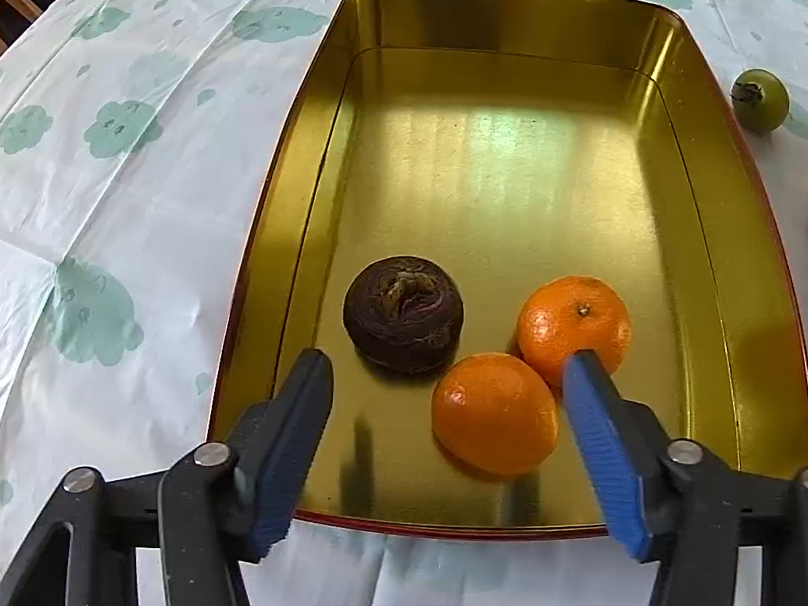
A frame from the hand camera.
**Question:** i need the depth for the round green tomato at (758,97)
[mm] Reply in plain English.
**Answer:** The range from the camera to the round green tomato at (758,97) is 222 millimeters.

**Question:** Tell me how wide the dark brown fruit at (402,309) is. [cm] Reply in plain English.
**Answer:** The real-world width of the dark brown fruit at (402,309) is close to 3.9 centimeters.

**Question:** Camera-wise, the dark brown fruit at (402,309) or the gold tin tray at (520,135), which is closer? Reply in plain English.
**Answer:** Looking at the dark brown fruit at (402,309) and the gold tin tray at (520,135), the camera sits closer to the dark brown fruit.

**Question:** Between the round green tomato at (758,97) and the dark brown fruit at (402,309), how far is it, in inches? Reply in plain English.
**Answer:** The round green tomato at (758,97) lies at a distance from the dark brown fruit at (402,309) of about 8.8 inches.

